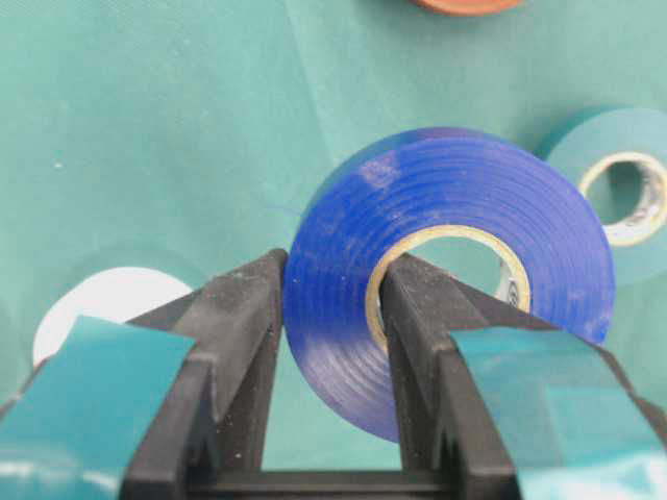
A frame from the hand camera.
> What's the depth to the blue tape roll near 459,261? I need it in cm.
28.3 centimetres, roughly.
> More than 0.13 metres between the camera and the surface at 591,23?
yes
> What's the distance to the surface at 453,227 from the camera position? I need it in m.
It's roughly 0.128 metres from the lens.
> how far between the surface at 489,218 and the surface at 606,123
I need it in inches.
Straight line: 5.9 inches.
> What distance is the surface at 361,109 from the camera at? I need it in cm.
26.8 centimetres or so.
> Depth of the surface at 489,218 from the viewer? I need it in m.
About 0.127 metres from the camera.
